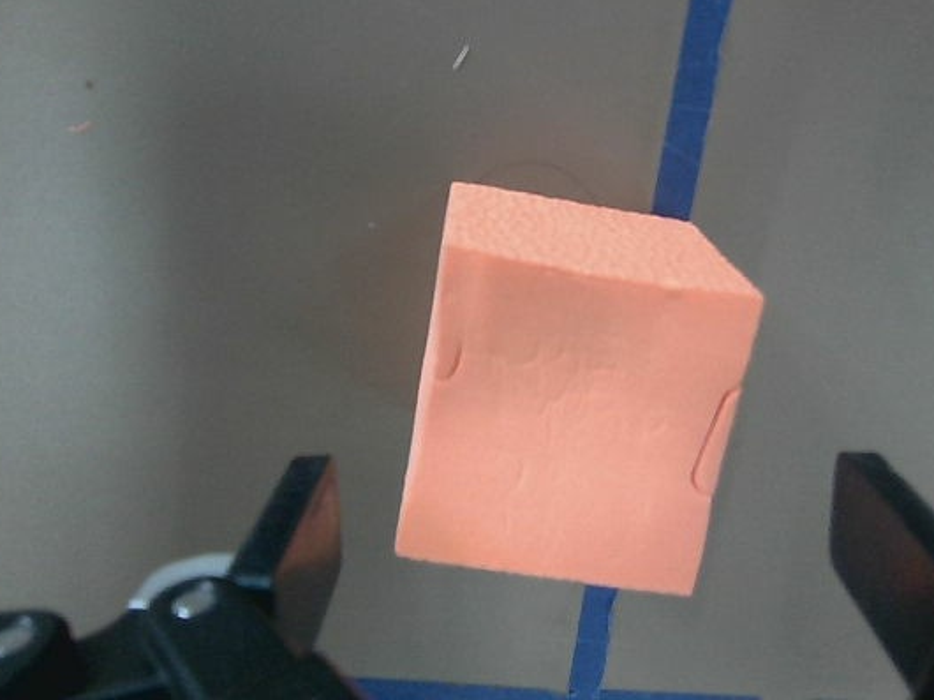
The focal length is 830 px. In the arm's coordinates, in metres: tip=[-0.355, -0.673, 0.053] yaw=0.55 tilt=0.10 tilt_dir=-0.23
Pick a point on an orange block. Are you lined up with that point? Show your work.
Orange block: pixel (593, 328)
Where the gripper would land: (583, 474)
Offset right in the picture ≈ 0.001 m
Offset up in the picture ≈ 0.032 m
Picture right, in the arm's axes = (cos(yaw), sin(yaw)) = (cos(0.55), sin(0.55)) = (0.853, 0.523)
Picture up, in the arm's axes = (-sin(yaw), cos(yaw)) = (-0.523, 0.853)
Move = offset right × picture right + offset up × picture up = 0.001 × (0.853, 0.523) + 0.032 × (-0.523, 0.853) = (-0.016, 0.028) m
Goal = tip + move = (-0.355, -0.673) + (-0.016, 0.028) = (-0.371, -0.645) m
Length of the move = √((-0.016)² + 0.028²) = 0.032 m
Lined up (within 0.02 m)? 0.032 ≥ 0.02, so no
